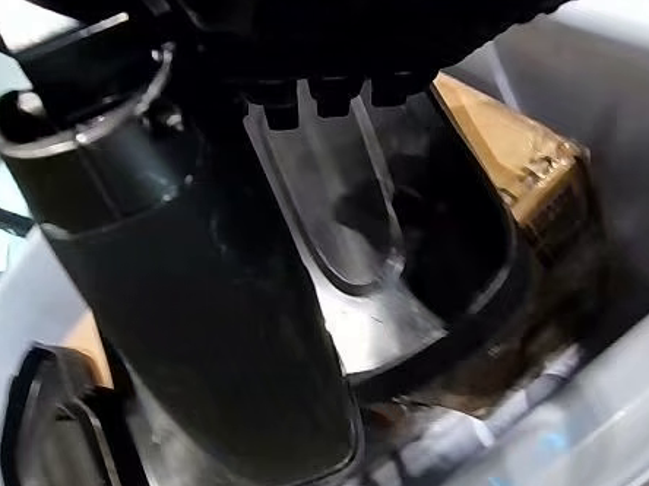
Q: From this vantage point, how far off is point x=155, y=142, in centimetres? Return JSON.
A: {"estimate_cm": 5.5}
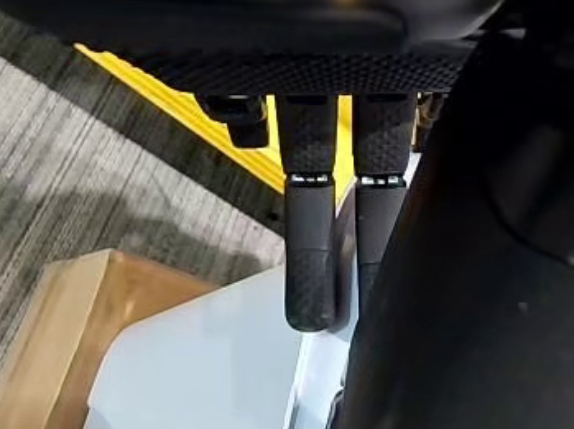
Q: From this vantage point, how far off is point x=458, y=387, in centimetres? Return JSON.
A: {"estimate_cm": 8.0}
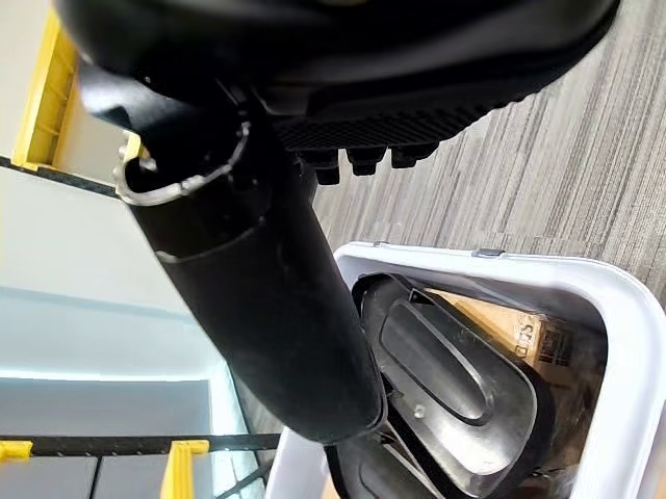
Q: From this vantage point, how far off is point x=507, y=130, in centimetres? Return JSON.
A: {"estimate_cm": 92.6}
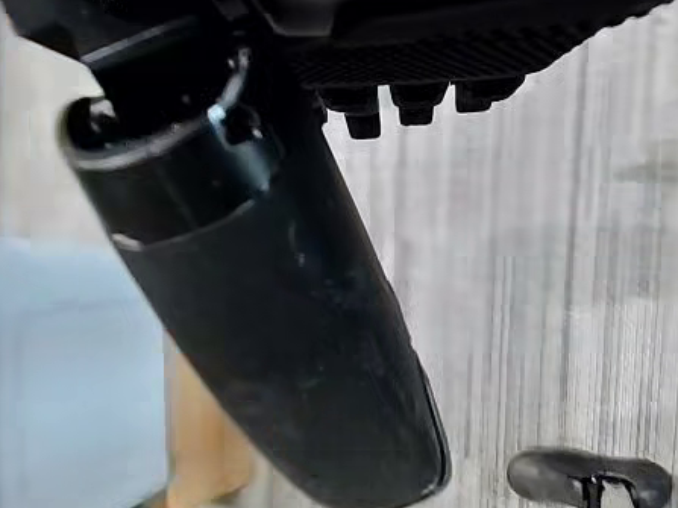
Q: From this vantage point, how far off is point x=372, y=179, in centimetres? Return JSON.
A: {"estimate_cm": 79.8}
